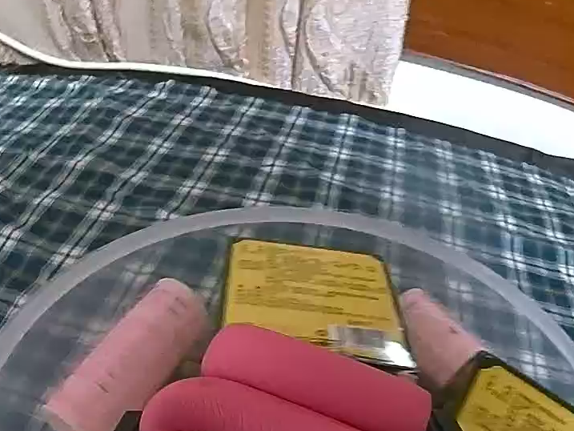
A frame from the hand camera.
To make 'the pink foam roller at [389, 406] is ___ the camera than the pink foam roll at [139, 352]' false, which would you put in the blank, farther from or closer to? farther from
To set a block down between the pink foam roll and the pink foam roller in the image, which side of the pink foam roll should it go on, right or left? right
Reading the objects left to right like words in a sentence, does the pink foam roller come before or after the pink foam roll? after
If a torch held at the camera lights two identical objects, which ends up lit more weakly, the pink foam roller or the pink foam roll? the pink foam roll
